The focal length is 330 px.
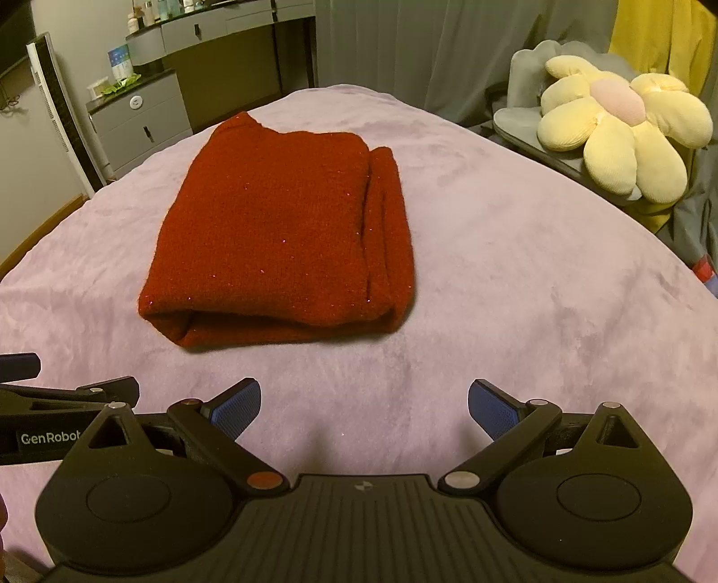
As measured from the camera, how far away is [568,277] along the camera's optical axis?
28.9 centimetres

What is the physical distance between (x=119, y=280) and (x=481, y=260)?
377 millimetres

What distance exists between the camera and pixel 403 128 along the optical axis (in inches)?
19.41

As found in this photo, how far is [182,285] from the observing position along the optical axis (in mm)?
224

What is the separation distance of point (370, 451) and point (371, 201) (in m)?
0.21

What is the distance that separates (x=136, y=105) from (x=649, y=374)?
161.1 cm

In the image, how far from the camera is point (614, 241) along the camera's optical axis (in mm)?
324

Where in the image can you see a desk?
(213, 25)

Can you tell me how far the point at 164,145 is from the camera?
1140 millimetres

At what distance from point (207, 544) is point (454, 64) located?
4.379 feet

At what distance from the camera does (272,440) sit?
224mm

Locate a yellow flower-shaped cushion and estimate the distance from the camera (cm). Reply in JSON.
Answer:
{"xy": [623, 134], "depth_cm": 51.0}

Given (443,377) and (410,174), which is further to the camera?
(410,174)

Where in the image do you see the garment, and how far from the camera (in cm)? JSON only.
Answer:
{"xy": [278, 238], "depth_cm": 24.3}

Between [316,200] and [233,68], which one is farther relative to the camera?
[233,68]

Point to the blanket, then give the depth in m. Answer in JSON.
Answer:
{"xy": [539, 278], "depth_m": 0.293}

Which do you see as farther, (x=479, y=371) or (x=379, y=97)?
(x=379, y=97)

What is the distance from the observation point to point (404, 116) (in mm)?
524

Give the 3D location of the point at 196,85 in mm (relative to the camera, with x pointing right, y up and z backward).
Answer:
(-881, 1153, -1320)

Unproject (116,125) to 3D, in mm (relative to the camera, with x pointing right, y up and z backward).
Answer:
(-988, 718, -915)

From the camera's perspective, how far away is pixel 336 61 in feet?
4.26
